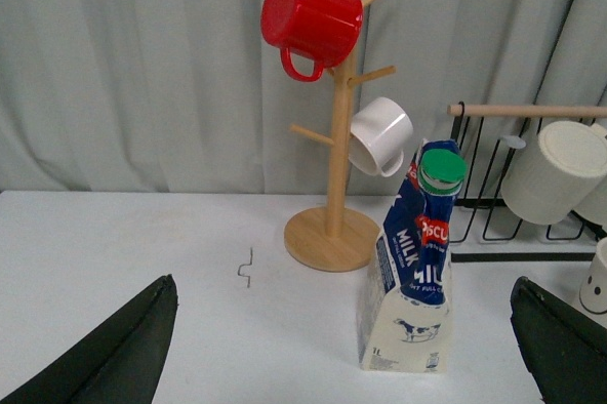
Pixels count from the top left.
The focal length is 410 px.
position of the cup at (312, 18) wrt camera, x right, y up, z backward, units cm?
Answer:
(1.1, 14.6, -34.0)
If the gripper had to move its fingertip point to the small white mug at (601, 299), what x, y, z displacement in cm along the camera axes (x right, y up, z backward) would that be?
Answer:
(27.0, -7.7, -27.3)
